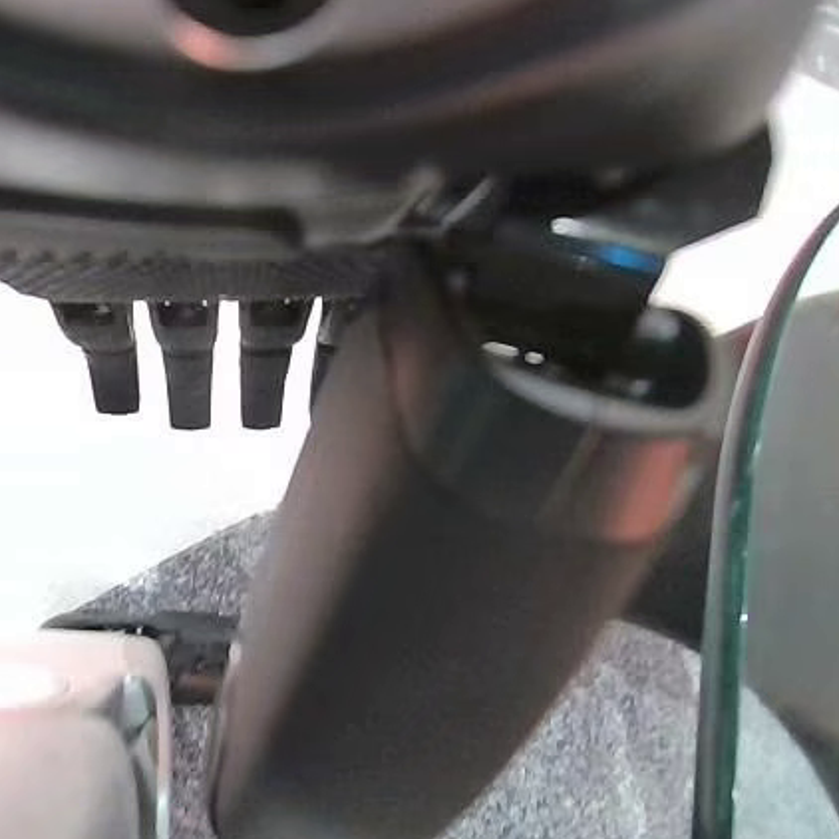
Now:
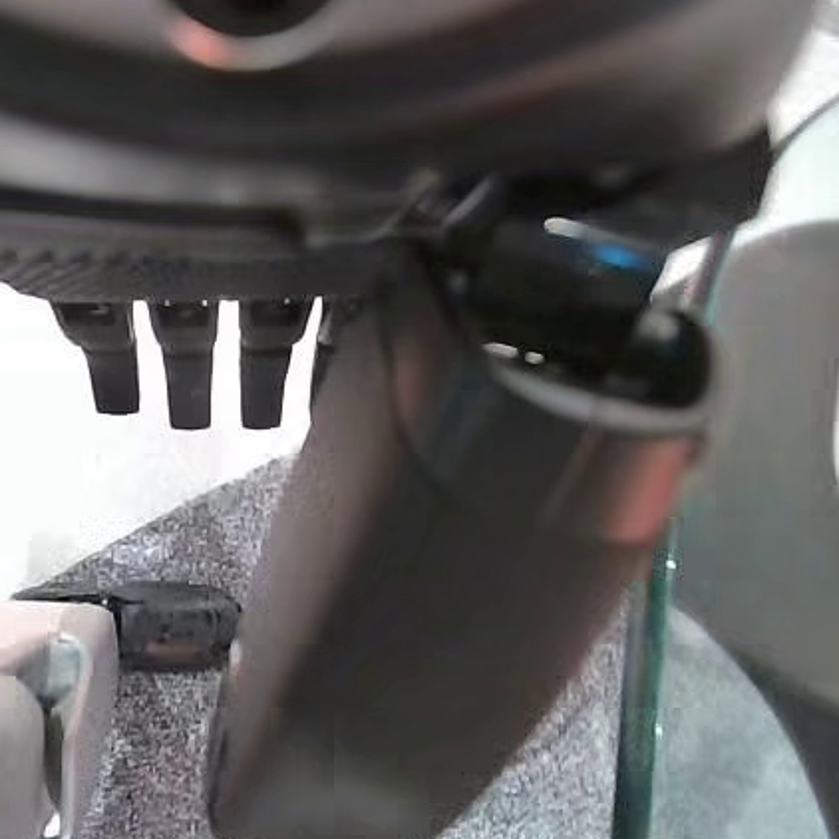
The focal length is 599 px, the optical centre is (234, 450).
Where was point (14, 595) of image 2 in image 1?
[46, 623]
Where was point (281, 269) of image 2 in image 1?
on the gripper
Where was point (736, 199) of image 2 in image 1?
on the gripper
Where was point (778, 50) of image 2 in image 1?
on the gripper
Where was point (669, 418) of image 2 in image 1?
on the gripper
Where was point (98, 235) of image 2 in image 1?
on the gripper
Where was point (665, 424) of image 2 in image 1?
on the gripper
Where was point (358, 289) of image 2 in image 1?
on the gripper
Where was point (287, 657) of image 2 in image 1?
on the gripper
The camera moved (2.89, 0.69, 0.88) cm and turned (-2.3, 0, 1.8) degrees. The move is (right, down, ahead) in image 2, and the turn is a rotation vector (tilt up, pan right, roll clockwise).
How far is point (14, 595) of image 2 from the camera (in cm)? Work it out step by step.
Match in image 1: (46, 623)
Lens distortion: small
With the camera's turn undone = (46, 623) rotated by (2.3, 0, -1.8) degrees = (53, 603)
Disparity in x = 53 - 14 = 39 px
Pixels from centre = 53 - 234 = -181 px
Depth = (focal length × move right - pixels from centre × move ahead) / disparity = (599 × 2.89 - (-181) × 0.88) / 39 = (1731.11 - (-159.28)) / 39 = 1890.39 / 39 = 48.5 cm
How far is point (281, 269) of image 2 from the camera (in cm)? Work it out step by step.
Match in image 1: it moves with the camera, so can't triangulate
Estimated depth ≈ 6.8 cm
